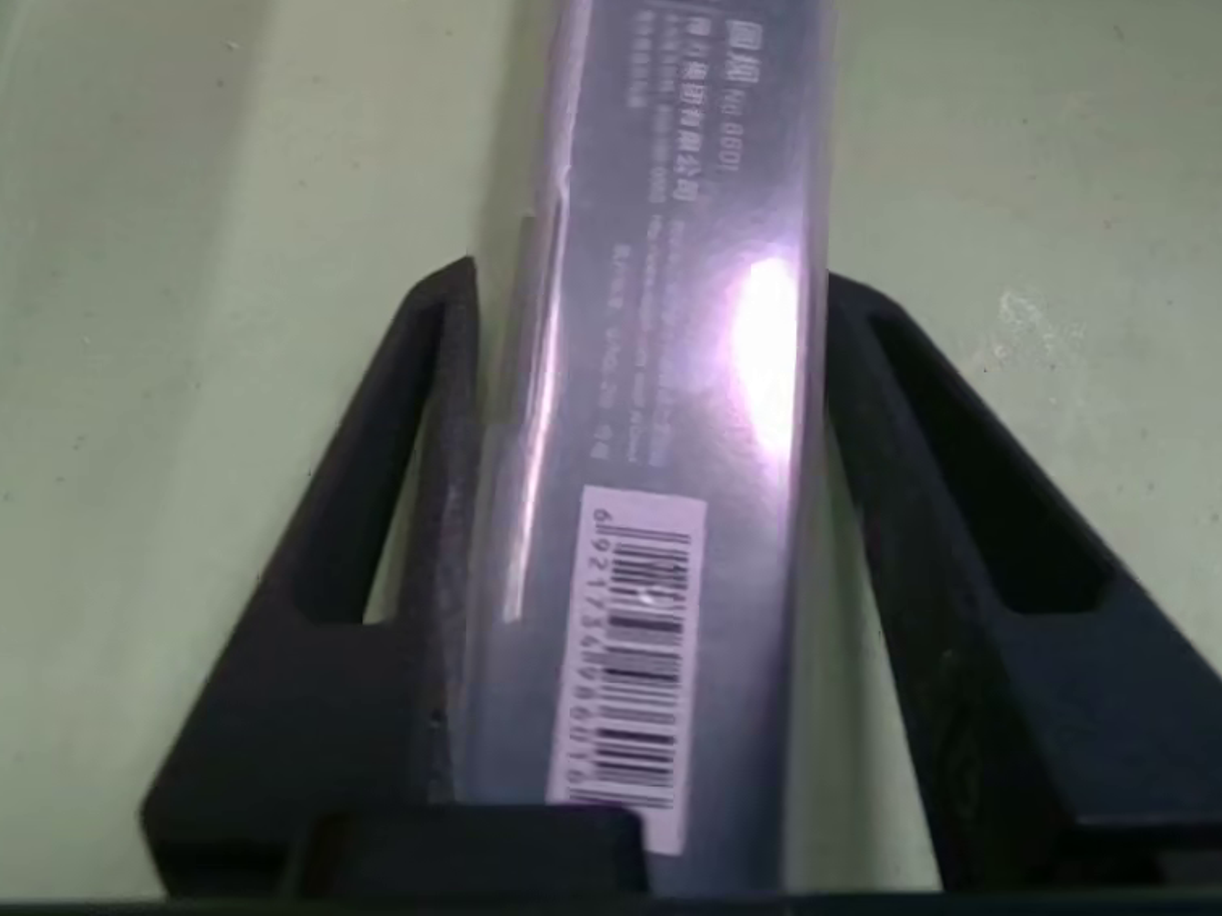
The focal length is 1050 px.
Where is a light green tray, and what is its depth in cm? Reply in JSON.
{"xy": [1221, 88], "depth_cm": 14.2}
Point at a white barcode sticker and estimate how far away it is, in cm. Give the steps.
Location: (630, 651)
Edges: (562, 666), (693, 675)
Span in the image = √((693 − 562)² + (675 − 666)²) = 131 px
Physical span ≈ 1.4 cm
Depth = focal length × physical span / span in the image = 1050 × 1.4 / 131 = 11.2 cm
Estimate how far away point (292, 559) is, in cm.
9.6
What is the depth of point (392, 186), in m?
0.135
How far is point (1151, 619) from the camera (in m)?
0.085
